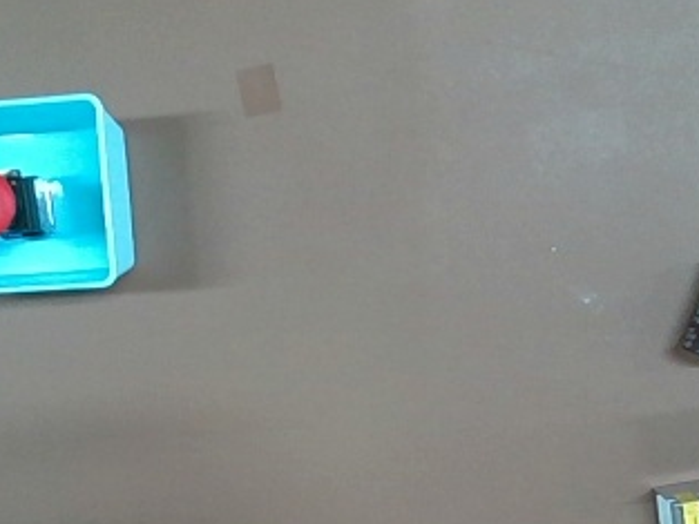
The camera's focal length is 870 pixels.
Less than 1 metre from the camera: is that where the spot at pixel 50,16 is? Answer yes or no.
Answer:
yes
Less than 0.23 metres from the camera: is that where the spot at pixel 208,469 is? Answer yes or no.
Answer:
no
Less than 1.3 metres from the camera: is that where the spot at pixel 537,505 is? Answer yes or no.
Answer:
yes
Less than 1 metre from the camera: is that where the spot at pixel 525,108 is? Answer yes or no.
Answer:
yes
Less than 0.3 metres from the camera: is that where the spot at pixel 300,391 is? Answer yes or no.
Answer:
no
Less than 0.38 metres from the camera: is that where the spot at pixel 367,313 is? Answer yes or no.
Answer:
no
